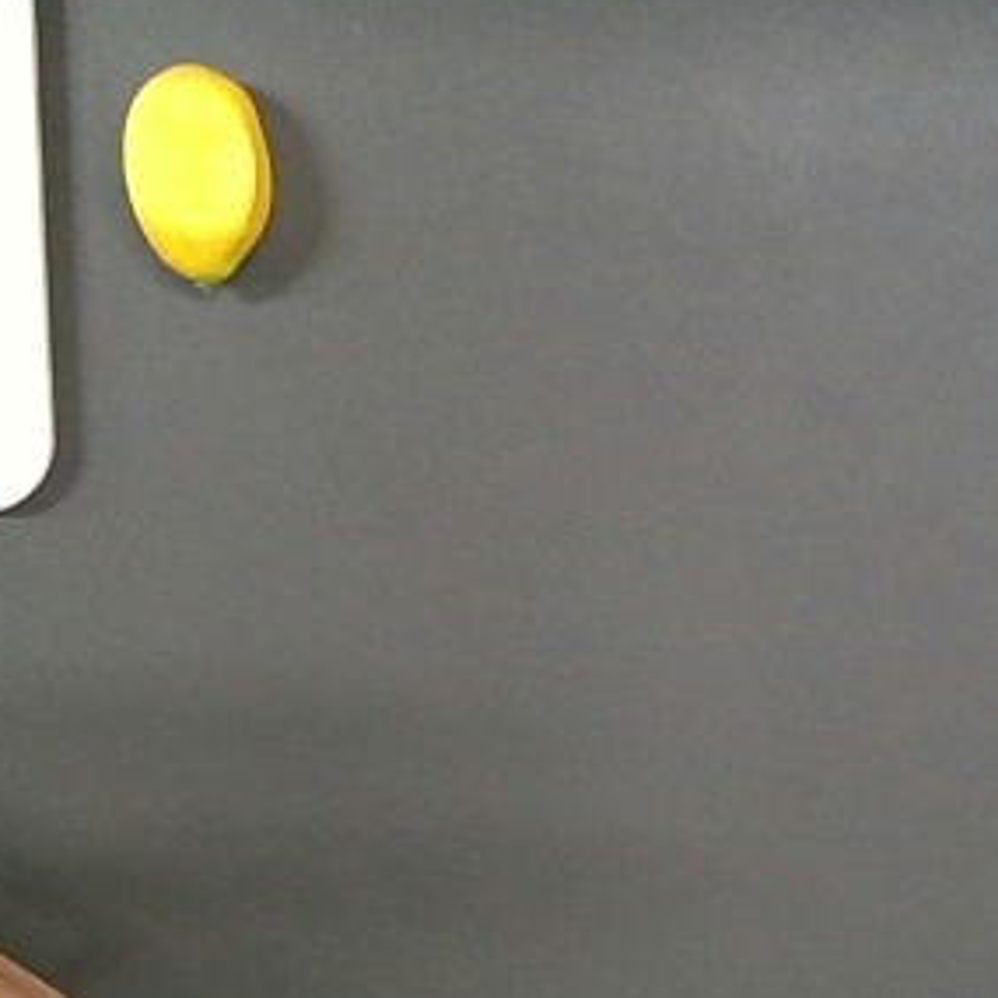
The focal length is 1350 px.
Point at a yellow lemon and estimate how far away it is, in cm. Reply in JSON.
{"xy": [201, 166], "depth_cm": 53.5}
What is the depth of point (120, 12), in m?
0.560
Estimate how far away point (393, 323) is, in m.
0.590
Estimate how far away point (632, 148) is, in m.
0.575
